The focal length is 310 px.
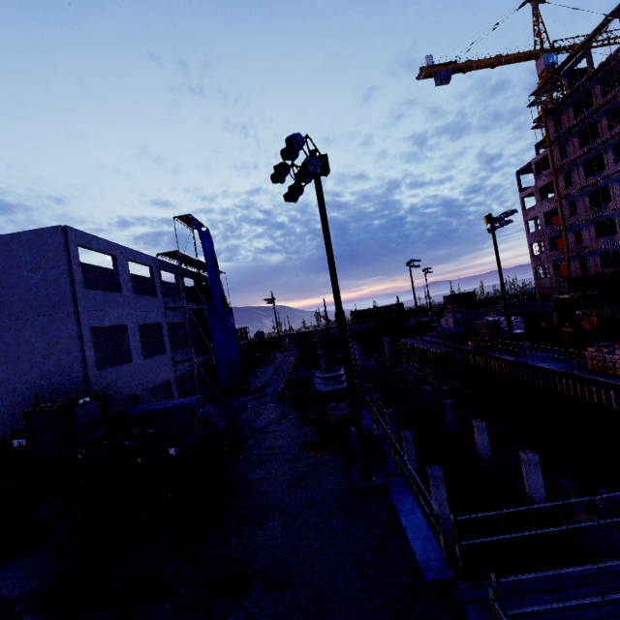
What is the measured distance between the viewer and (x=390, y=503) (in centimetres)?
912

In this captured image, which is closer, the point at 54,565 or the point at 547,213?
the point at 54,565

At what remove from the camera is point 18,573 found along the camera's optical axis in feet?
28.5

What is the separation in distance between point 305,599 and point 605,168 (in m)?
53.3

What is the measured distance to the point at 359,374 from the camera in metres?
41.4

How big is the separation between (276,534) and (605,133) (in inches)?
2115

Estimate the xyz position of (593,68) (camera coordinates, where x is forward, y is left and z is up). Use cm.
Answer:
(3750, -3428, 2924)

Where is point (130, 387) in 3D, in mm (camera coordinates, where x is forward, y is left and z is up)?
(17094, 9909, -4300)

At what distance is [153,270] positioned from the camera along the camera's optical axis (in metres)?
21.8

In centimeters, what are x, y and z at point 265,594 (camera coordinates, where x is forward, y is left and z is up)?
(673, 96, -618)

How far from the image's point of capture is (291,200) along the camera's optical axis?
39.3 ft

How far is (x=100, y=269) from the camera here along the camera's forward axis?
2230cm

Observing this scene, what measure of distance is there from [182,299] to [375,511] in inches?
872

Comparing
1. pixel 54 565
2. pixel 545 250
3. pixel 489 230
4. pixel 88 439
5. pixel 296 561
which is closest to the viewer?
pixel 296 561

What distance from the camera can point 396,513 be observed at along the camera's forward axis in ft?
28.3

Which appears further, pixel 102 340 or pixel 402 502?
pixel 102 340

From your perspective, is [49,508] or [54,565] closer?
[54,565]

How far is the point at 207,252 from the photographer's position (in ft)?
92.2

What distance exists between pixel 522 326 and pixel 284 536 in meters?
40.5

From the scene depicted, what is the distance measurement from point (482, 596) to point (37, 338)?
59.9 ft

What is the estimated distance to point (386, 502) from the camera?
9211 millimetres

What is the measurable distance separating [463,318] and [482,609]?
125ft

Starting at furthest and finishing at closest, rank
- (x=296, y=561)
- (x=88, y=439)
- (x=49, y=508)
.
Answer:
(x=49, y=508), (x=88, y=439), (x=296, y=561)
